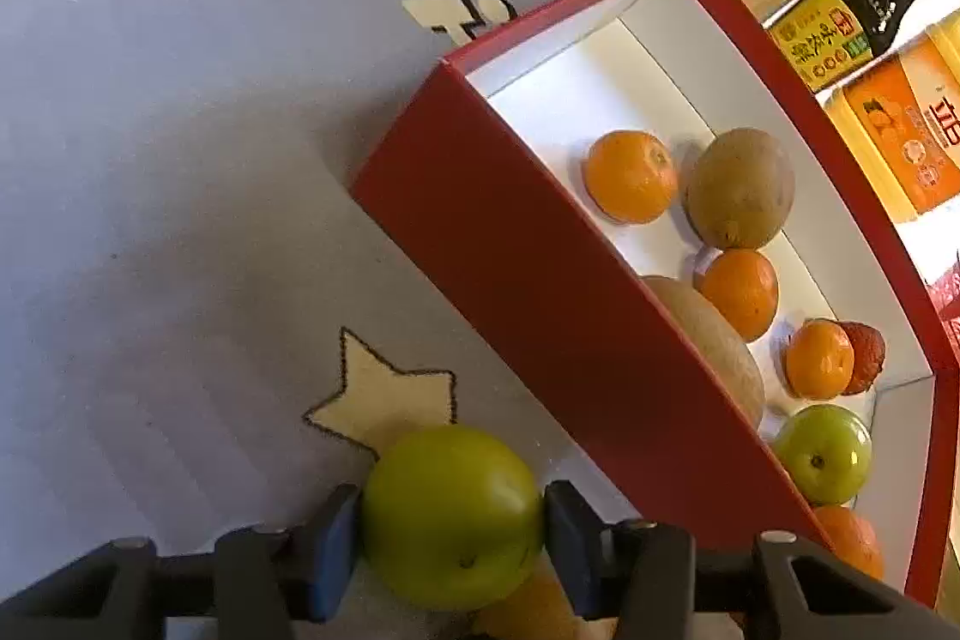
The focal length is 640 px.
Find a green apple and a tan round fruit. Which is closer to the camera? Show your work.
Green apple: pixel (449, 505), depth: about 13.4 cm
Tan round fruit: pixel (739, 188), depth: about 26.2 cm
Compare the depths: 13.4 < 26.2
Closer to the camera: green apple
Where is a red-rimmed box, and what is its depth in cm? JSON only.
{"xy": [473, 180], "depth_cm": 17.1}
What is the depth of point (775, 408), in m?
0.29
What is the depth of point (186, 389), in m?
0.15
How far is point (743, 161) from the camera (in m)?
0.26
